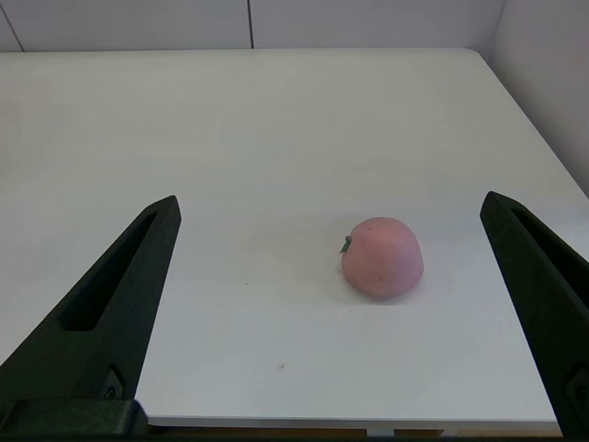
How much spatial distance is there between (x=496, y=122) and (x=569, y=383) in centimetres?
46.1

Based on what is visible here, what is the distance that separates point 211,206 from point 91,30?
1.609ft

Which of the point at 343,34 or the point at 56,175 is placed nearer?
the point at 56,175

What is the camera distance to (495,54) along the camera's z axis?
63.1 cm

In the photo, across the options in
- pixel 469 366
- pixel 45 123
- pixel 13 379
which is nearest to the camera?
pixel 13 379

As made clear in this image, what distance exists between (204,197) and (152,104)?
0.222 metres

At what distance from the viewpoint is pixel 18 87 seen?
57.7 cm

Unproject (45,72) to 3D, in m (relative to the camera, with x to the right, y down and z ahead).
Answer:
(-0.389, -0.231, 0.613)

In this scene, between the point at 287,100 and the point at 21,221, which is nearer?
the point at 21,221

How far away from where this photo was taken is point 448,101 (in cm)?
51.6

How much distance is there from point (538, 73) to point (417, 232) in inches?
13.14

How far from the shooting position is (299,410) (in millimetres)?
231

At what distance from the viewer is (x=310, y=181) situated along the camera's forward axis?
1.300 ft

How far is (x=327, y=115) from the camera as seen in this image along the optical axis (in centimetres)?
49.5

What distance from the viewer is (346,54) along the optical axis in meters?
0.637

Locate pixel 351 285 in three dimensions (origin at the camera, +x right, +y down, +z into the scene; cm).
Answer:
(4.3, 4.9, 30.1)

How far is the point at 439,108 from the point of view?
503 millimetres

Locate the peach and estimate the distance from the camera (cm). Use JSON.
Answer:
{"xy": [383, 256], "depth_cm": 26.9}
